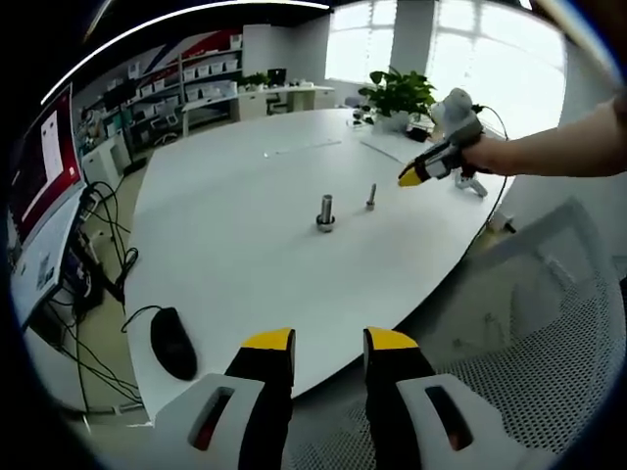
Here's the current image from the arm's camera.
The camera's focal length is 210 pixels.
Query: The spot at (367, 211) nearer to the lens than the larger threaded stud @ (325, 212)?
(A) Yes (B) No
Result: (B) No
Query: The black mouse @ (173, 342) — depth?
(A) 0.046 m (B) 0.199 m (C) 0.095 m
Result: (B) 0.199 m
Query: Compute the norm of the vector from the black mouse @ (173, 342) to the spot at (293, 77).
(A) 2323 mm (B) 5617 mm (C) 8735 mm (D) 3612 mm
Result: (B) 5617 mm
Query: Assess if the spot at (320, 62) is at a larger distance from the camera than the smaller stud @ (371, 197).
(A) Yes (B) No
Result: (A) Yes
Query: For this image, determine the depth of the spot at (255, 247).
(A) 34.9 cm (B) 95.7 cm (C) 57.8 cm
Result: (A) 34.9 cm
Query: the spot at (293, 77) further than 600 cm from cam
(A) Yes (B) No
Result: (B) No
